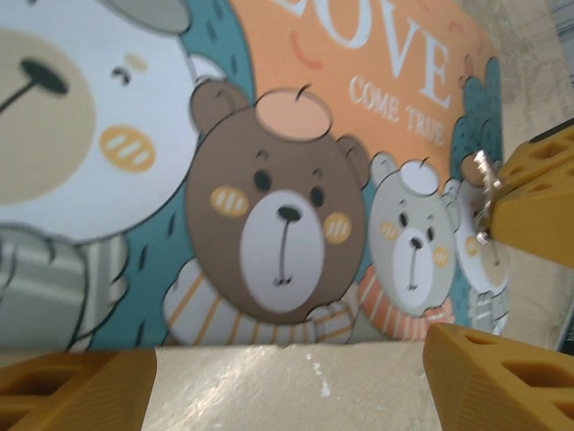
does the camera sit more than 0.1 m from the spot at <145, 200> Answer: No
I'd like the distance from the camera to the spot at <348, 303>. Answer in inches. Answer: Approximately 3.4 in
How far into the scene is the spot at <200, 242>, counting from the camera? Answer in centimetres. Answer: Approximately 6.7 cm
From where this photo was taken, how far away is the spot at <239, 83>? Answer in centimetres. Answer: Approximately 7.5 cm
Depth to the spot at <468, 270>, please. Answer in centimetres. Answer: Approximately 12.0 cm
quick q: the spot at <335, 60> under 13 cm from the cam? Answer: Yes
